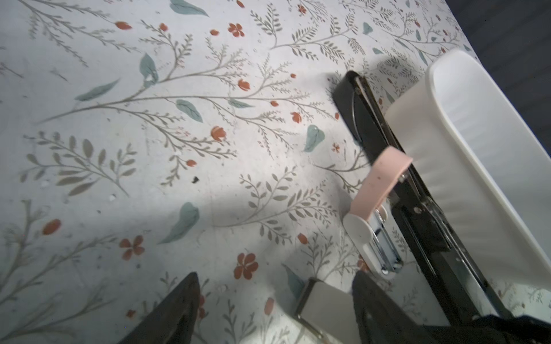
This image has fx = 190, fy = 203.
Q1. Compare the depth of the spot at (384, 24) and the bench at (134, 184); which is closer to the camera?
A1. The bench at (134, 184).

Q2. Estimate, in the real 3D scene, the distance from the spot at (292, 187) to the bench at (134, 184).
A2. About 111mm.

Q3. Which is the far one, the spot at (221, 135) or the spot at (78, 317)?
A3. The spot at (221, 135).

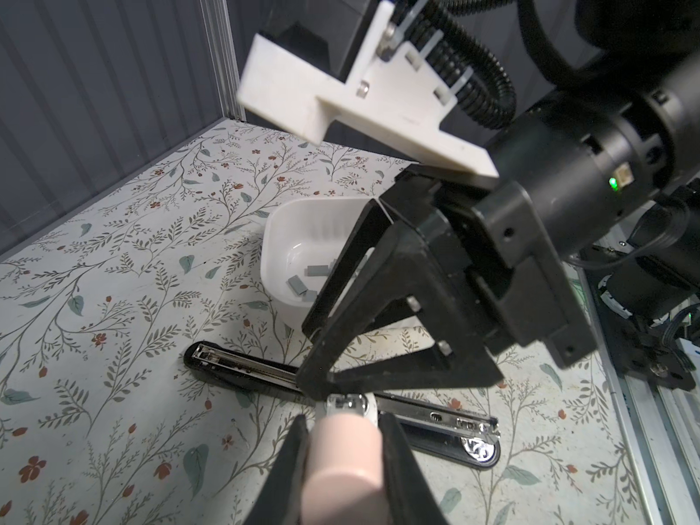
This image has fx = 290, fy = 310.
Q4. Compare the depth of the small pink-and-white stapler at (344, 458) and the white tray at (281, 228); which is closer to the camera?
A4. The small pink-and-white stapler.

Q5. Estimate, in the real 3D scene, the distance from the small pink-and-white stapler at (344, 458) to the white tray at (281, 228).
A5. About 320mm.

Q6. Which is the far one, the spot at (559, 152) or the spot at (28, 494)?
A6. The spot at (28, 494).

